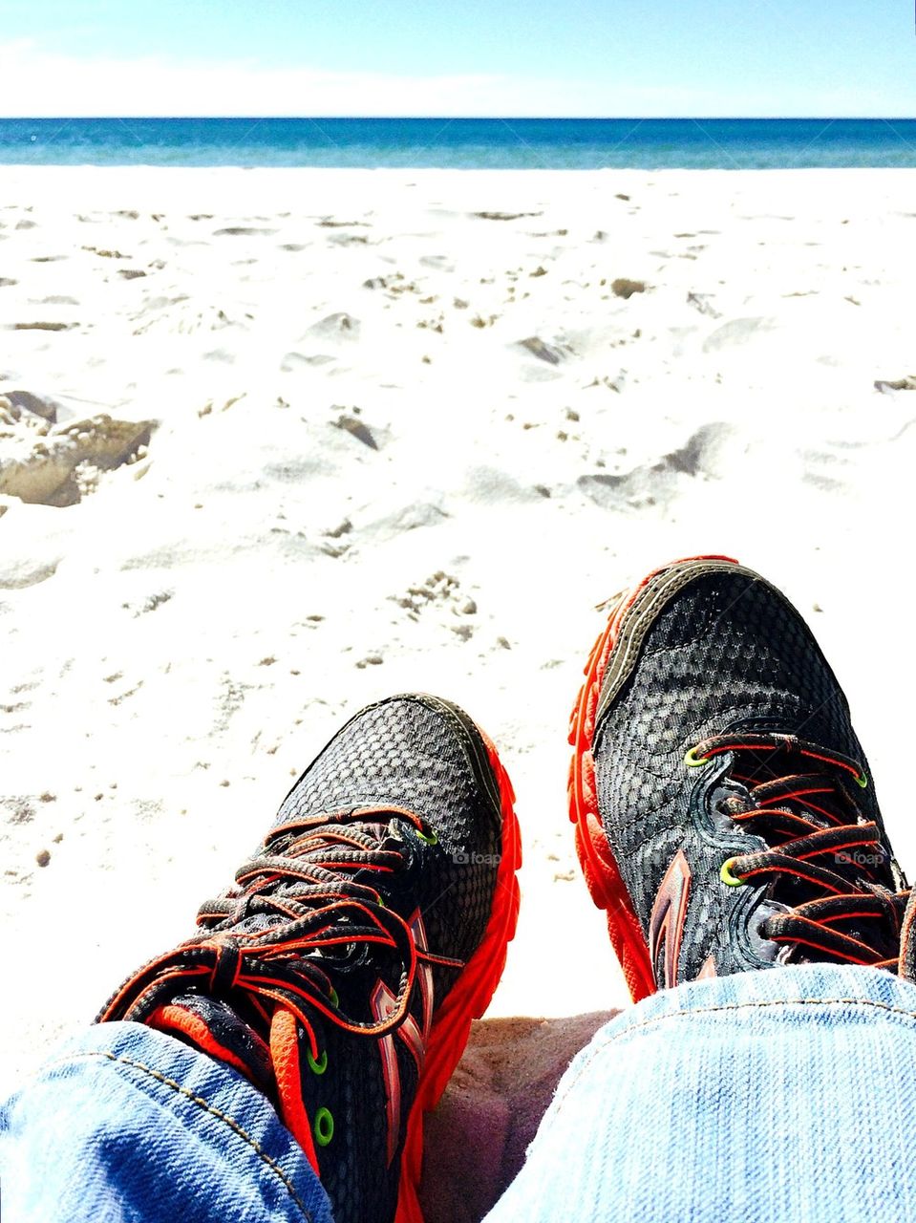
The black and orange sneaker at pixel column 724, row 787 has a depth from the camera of 59.2 cm.
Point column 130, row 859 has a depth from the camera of 63.0 cm.
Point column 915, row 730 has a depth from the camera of 69.4 cm.
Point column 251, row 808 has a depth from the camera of 65.8 cm.
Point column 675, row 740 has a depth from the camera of 62.4 cm.
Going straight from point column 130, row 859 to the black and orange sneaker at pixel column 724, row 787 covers 25.3 cm.
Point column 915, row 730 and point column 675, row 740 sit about 14.2 cm from each other.
